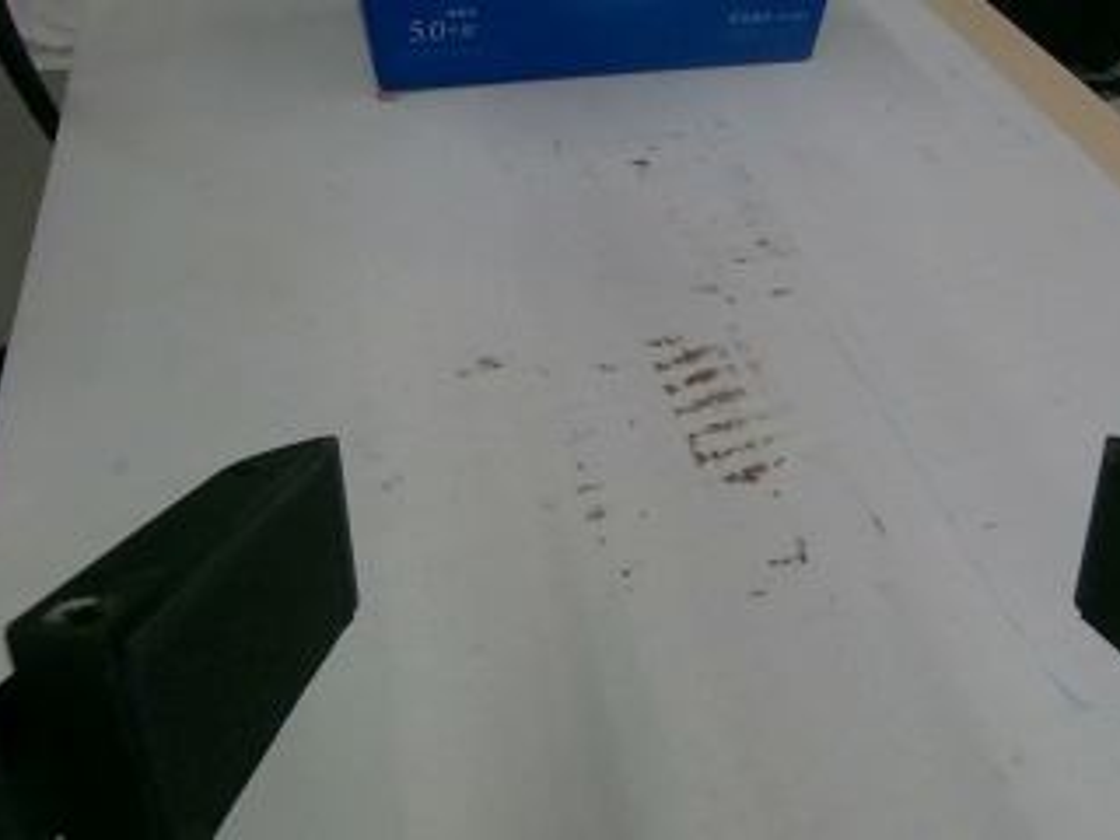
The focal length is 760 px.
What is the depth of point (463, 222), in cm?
32.9
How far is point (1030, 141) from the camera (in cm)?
41.2
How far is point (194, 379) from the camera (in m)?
0.267
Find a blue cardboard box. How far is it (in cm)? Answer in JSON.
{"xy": [442, 43], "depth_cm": 37.3}
